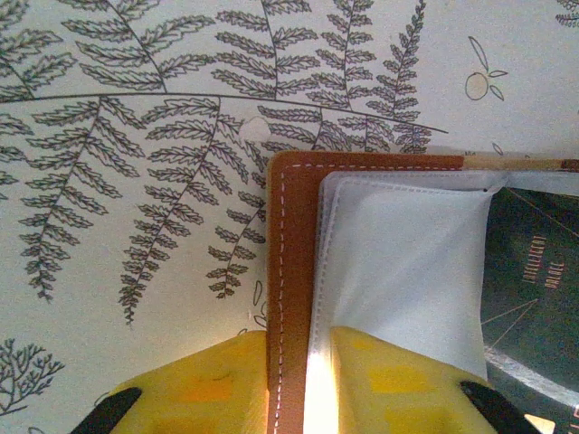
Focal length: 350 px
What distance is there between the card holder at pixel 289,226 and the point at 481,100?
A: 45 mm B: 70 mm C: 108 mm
B
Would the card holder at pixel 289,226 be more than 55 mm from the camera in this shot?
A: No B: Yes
B
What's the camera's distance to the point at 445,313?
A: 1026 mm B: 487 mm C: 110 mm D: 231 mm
C
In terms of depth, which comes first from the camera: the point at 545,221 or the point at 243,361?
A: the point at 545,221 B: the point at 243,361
B
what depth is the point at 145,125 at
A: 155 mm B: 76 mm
B
